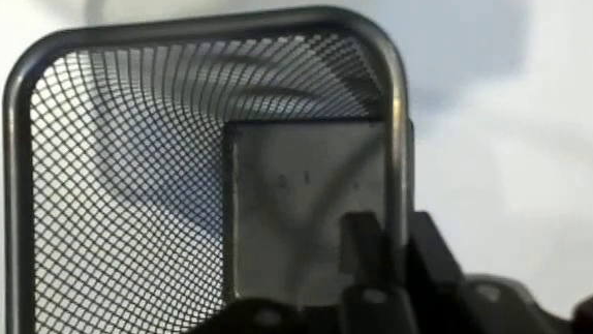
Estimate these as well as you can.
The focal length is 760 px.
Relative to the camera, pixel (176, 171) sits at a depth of 10 in.
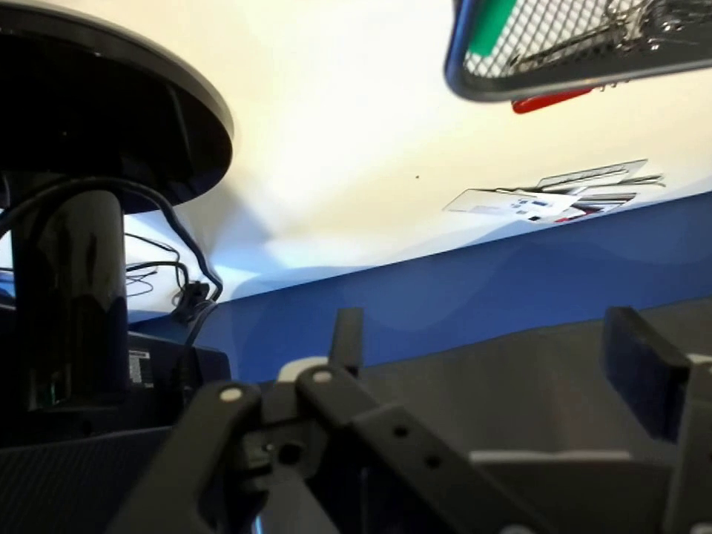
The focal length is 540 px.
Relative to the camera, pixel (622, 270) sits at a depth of 26 in.
